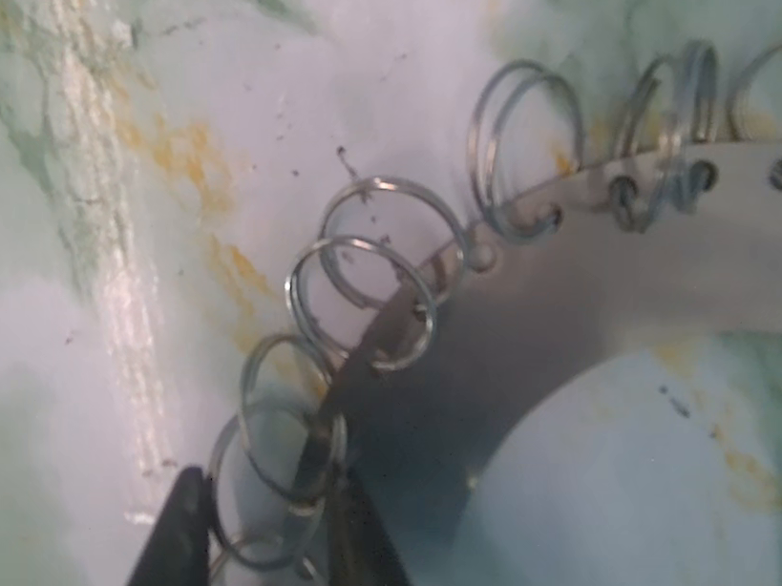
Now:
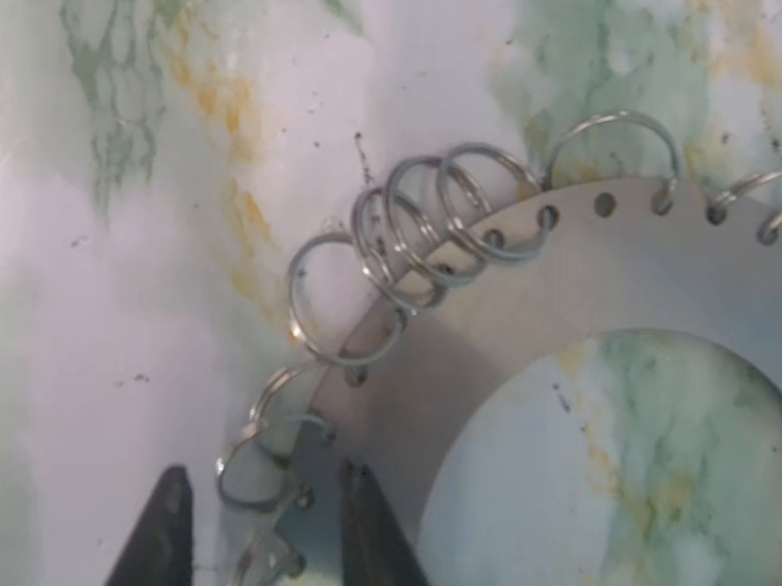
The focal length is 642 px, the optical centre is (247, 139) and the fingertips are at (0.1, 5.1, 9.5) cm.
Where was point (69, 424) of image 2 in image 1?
[108, 521]
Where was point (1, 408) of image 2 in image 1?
[41, 514]
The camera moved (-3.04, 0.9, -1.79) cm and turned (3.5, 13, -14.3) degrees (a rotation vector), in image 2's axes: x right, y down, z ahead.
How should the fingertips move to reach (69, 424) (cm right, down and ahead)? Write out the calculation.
Match in image 1: (108, 521)
Lens distortion: small
Corrected for the turn = (108, 521) rotated by (-3.5, -13, 14.3) degrees = (-176, 545)
Parallax in x = -176 - 69 = -245 px
Pixels from centre = -176 - 247 = -423 px
Depth = (focal length * move right - pixels from centre * move ahead) / parallax = (642 * (-3.04) - (-423) * (-1.79)) / (-245) = (-1951.68 - 757.17) / (-245) = -2708.85 / (-245) = 11.1 cm
Right of the camera ~ -3.1 cm
Down from the camera ~ 4.6 cm
From the fingertips = (right, down, depth) - fingertips = (-3.1, 4.6, 11.1) - (0.1, 5.1, 9.5) = (-3.2, -0.5, 1.6) cm
Between the fingers? no
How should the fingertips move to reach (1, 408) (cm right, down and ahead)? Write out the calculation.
Match in image 1: (41, 514)
Lens distortion: small
Corrected for the turn = (41, 514) rotated by (-3.5, -13, 14.3) degrees = (-259, 528)
Parallax in x = -259 - 1 = -260 px
Pixels from centre = -259 - 247 = -506 px
Depth = (focal length * move right - pixels from centre * move ahead) / parallax = (642 * (-3.04) - (-506) * (-1.79)) / (-260) = (-1951.68 - 905.74) / (-260) = -2857.42 / (-260) = 11.0 cm
Right of the camera ~ -4.2 cm
Down from the camera ~ 4.3 cm
From the fingertips = (right, down, depth) - fingertips = (-4.2, 4.3, 11.0) - (0.1, 5.1, 9.5) = (-4.3, -0.8, 1.5) cm
Between the fingers? no
